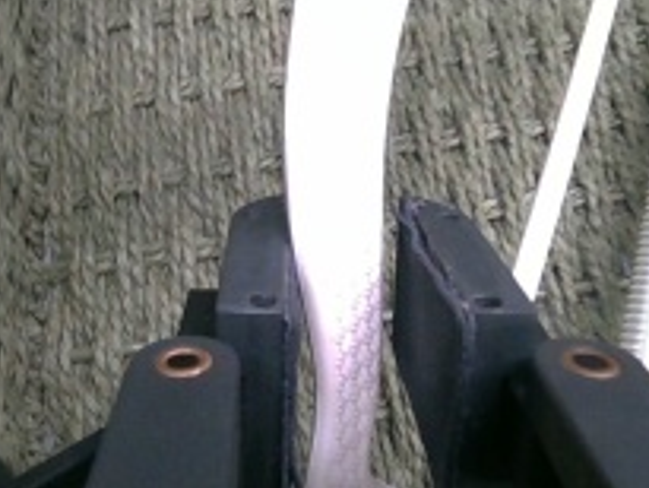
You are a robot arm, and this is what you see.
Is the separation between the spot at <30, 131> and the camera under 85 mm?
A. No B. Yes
A
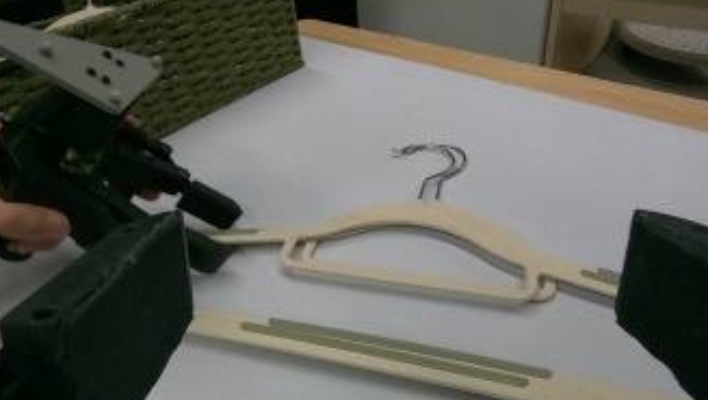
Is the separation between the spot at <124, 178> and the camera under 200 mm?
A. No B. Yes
A
